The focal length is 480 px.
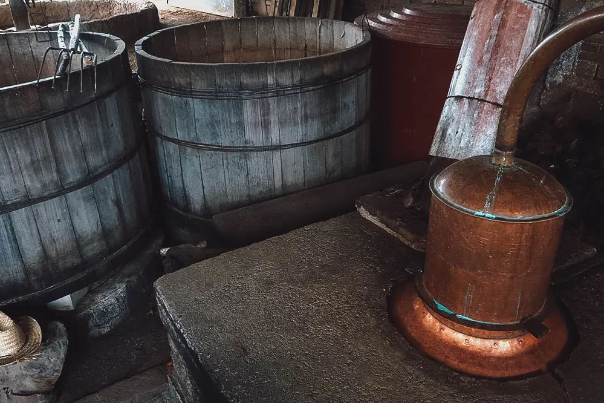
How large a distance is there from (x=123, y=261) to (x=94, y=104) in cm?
106

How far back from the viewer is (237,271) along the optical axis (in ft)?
7.40

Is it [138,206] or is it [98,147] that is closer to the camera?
[98,147]

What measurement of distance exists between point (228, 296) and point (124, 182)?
131cm

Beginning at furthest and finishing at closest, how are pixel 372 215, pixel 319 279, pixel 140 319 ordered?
pixel 140 319, pixel 372 215, pixel 319 279

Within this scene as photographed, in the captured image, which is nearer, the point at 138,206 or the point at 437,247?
the point at 437,247

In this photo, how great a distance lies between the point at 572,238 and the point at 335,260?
3.87ft

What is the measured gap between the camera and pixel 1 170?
2.38 metres

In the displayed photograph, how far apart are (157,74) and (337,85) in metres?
1.10

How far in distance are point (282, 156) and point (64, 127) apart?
125 centimetres

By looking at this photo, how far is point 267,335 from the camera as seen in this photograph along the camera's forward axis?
6.25 feet

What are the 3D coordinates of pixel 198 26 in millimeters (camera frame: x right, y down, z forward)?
(-870, -1464, 3949)

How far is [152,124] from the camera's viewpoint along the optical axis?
3.13m

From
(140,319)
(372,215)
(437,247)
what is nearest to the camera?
(437,247)

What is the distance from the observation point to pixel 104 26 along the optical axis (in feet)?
19.2

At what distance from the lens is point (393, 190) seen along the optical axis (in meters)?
2.82

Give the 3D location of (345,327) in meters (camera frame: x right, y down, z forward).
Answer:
(0.17, 0.49, 1.92)

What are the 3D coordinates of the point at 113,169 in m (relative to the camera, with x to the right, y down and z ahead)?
(-1.14, -0.19, 2.87)

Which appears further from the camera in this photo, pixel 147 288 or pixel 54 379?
pixel 147 288

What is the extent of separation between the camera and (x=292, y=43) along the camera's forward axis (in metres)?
4.13

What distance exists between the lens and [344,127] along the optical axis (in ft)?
10.4

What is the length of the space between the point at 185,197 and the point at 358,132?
1266 mm

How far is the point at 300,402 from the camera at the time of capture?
1.65 meters
